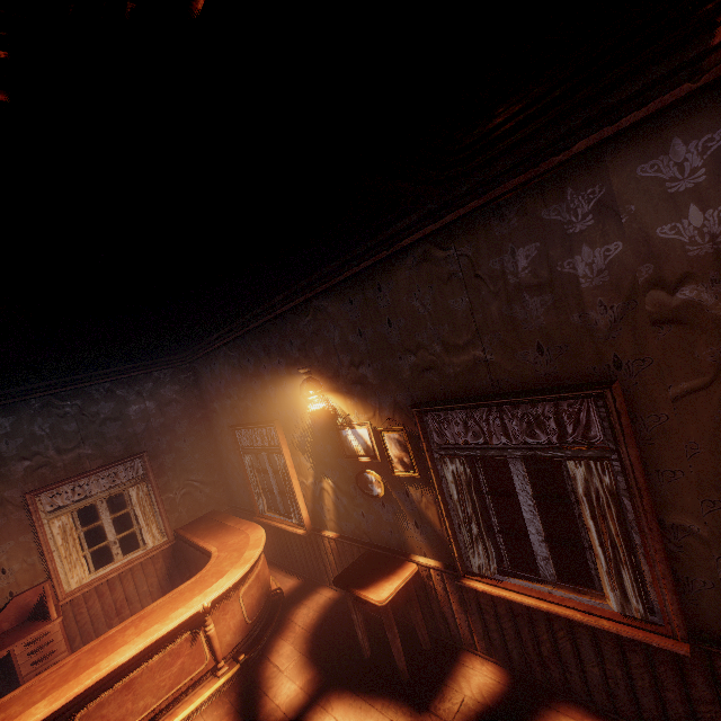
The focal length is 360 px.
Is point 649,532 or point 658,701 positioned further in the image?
point 658,701

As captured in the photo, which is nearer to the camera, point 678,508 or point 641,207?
point 641,207

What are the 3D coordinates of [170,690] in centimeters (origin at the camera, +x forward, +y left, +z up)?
(354, 187, -324)

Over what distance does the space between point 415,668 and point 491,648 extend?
77cm

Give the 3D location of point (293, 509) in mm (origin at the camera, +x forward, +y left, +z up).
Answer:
(5250, 976, -2174)

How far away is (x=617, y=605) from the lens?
238 cm

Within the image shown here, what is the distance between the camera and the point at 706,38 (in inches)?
61.8

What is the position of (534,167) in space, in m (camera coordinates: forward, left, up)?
(2.13, -1.03, 1.14)

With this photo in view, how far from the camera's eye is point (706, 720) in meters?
2.19

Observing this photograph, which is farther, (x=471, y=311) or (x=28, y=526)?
(x=28, y=526)

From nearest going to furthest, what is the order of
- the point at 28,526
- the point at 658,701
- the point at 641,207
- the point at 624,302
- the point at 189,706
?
the point at 641,207 < the point at 624,302 < the point at 658,701 < the point at 189,706 < the point at 28,526

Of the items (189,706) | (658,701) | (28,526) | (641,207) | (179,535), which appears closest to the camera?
(641,207)

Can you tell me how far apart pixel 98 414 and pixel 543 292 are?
261 inches

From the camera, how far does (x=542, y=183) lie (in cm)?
220

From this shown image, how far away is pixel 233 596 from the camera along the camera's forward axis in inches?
163

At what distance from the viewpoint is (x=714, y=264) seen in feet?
5.81

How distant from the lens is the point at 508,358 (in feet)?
8.50

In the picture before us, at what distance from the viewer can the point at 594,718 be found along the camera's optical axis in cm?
264

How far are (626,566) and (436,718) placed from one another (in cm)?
205

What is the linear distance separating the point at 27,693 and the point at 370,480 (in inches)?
140

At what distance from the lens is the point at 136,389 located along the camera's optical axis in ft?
20.7

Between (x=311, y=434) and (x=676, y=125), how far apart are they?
4119 millimetres

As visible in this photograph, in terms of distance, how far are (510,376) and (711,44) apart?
187cm
